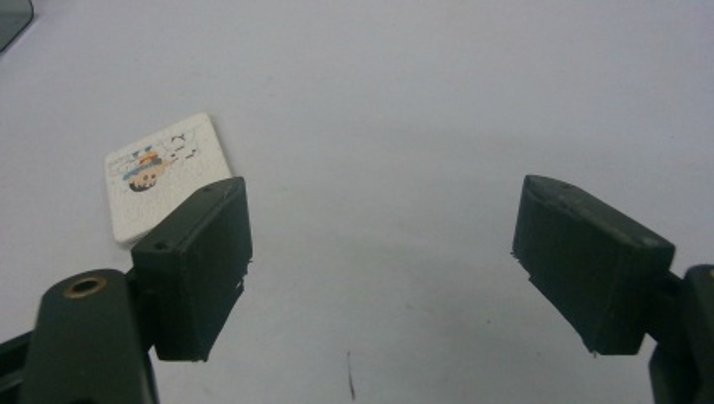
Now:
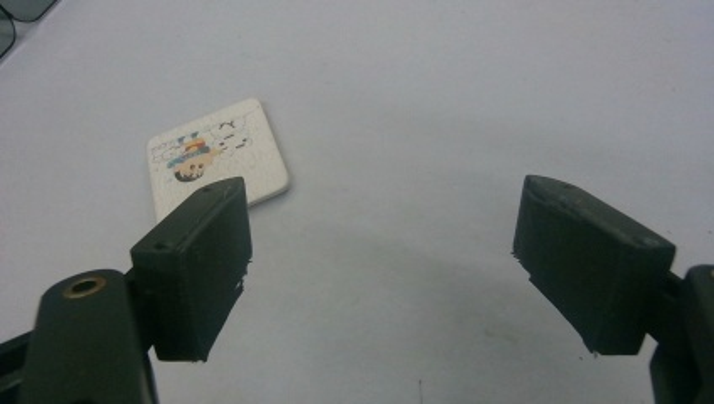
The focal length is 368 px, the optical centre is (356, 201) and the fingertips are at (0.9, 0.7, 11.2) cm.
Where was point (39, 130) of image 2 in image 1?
[2, 153]
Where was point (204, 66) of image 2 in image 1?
[159, 86]
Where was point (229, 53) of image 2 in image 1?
[182, 73]
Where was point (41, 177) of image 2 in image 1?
[3, 196]
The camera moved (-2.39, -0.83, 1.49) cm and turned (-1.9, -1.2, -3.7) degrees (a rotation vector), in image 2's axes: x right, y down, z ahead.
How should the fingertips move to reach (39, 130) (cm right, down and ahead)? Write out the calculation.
In image 1: (2, 153)
Lens distortion: small
Corrected for the turn = (2, 153) rotated by (1.9, 1.2, 3.7) degrees = (19, 119)
Shift in x = 19 - 39 = -20 px
Pixels from centre = 19 - 356 = -337 px
Depth = (focal length * move right - pixels from centre * move ahead) / shift = (368 * (-2.39) - (-337) * 1.49) / (-20) = (-879.52 - (-502.13)) / (-20) = -377.39 / (-20) = 18.9 cm
Right of the camera: about -16.5 cm
Down from the camera: about -3.7 cm
From the fingertips = (right, down, depth) - fingertips = (-16.5, -3.7, 18.9) - (0.9, 0.7, 11.2) = (-17.4, -4.4, 7.7) cm
Between the fingers? no
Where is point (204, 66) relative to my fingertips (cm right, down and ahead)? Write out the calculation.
In image 1: (159, 86)
Lens distortion: small
Corrected for the turn = (159, 86) rotated by (1.9, 1.2, 3.7) degrees = (175, 61)
Shift in x = 175 - 204 = -29 px
Pixels from centre = 175 - 356 = -181 px
Depth = (focal length * move right - pixels from centre * move ahead) / shift = (368 * (-2.39) - (-181) * 1.49) / (-29) = (-879.52 - (-269.69)) / (-29) = -609.83 / (-29) = 21.0 cm
Right of the camera = (x - centre x) * depth / focal length = (204 - 356) * 21.0 / 368 = -8.7 cm
Down from the camera = (y - centre y) * depth / focal length = (66 - 201) * 21.0 / 368 = -7.7 cm
From the fingertips = (right, down, depth) - fingertips = (-8.7, -7.7, 21.0) - (0.9, 0.7, 11.2) = (-9.6, -8.4, 9.8) cm
Between the fingers? no
